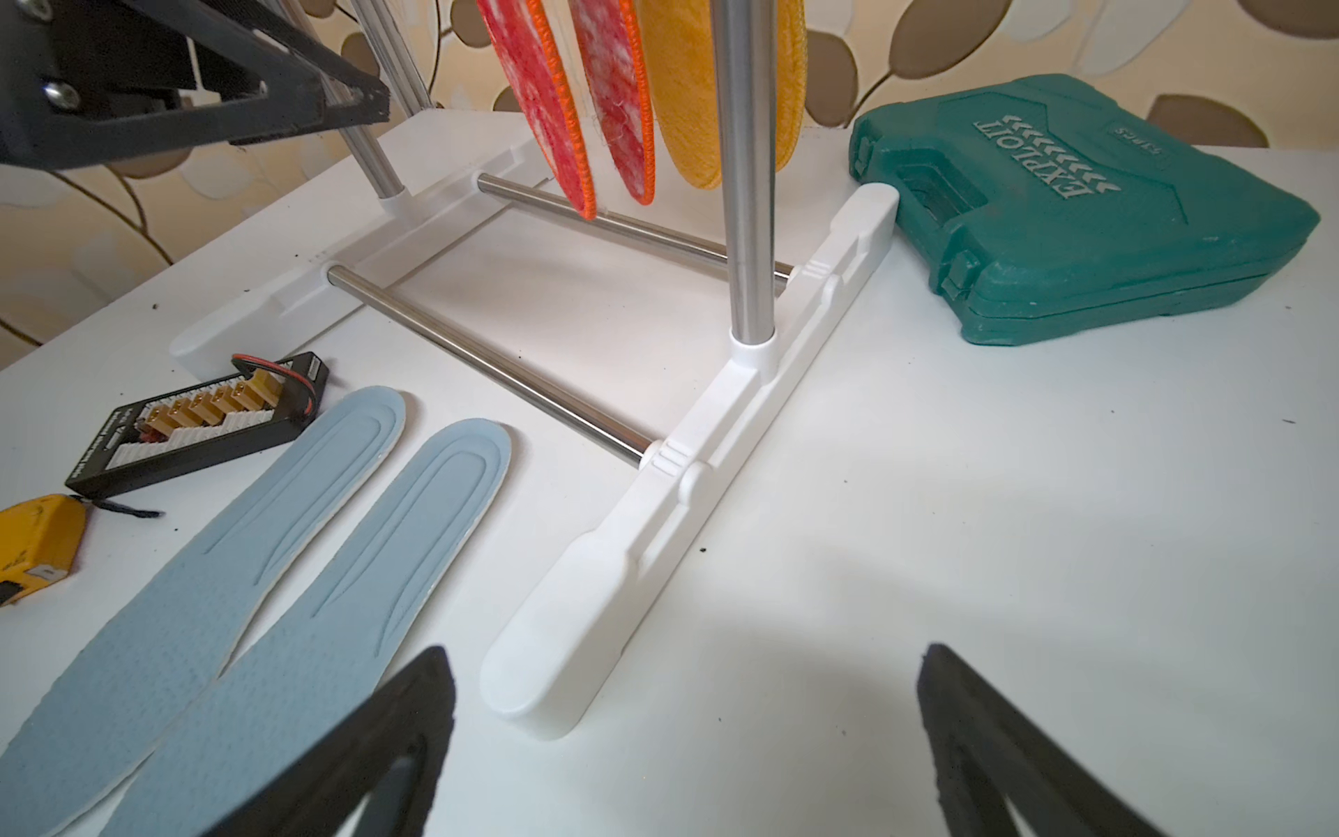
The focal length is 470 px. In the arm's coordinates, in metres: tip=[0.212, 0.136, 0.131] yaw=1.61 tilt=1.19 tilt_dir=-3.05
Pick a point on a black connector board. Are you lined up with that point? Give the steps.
Black connector board: pixel (132, 457)
Going straight down, the gripper lands at: (723, 765)
Gap right in the picture ≈ -0.388 m
Gap up in the picture ≈ 0.156 m
Picture right, in the arm's axes = (cos(yaw), sin(yaw)) = (cos(1.61), sin(1.61)) = (-0.039, 0.999)
Picture up, in the arm's axes = (-sin(yaw), cos(yaw)) = (-0.999, -0.039)
Move = gap right × picture right + gap up × picture up = -0.388 × (-0.039, 0.999) + 0.156 × (-0.999, -0.039) = (-0.141, -0.394) m
Goal = tip + move = (0.212, 0.136) + (-0.141, -0.394) = (0.071, -0.258) m
Length of the move = √((-0.141)² + (-0.394)²) = 0.418 m
Lined up (within 0.02 m)? 0.418 ≥ 0.02, so no
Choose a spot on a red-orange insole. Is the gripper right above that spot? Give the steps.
Red-orange insole: pixel (532, 56)
Going straight down, the gripper lands at: (723, 765)
Gap right in the picture ≈ -0.062 m
Gap up in the picture ≈ 0.218 m
Picture right, in the arm's axes = (cos(yaw), sin(yaw)) = (cos(1.61), sin(1.61)) = (-0.039, 0.999)
Picture up, in the arm's axes = (-sin(yaw), cos(yaw)) = (-0.999, -0.039)
Move = gap right × picture right + gap up × picture up = -0.062 × (-0.039, 0.999) + 0.218 × (-0.999, -0.039) = (-0.215, -0.070) m
Goal = tip + move = (0.212, 0.136) + (-0.215, -0.070) = (-0.003, 0.066) m
Length of the move = √((-0.215)² + (-0.070)²) = 0.226 m
Lined up (within 0.02 m)? 0.226 ≥ 0.02, so no
